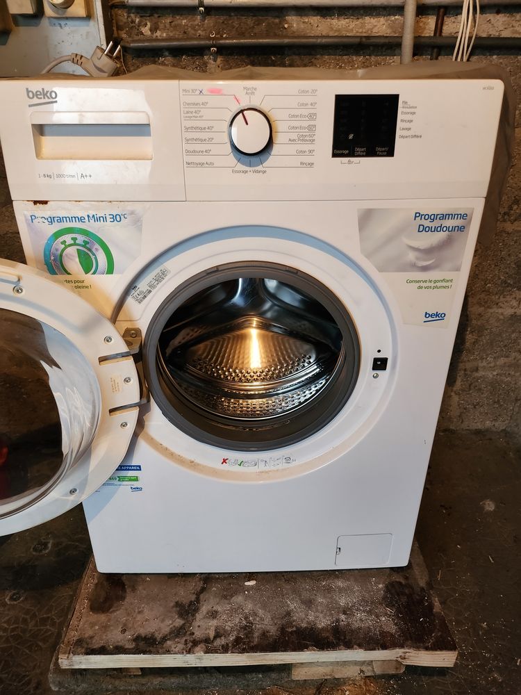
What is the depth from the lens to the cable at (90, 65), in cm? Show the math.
Opposite edges: (41, 74), (121, 50)
Real size across the line of sight: about 11.8 cm
Size in pixels = sqrt((121 - 41)^2 + (74 - 50)^2) = 84 px
Focal length: about 480 px
Distance = focal length * real size / size in pixels = 480 * 11.8 / 84 = 67.4 cm
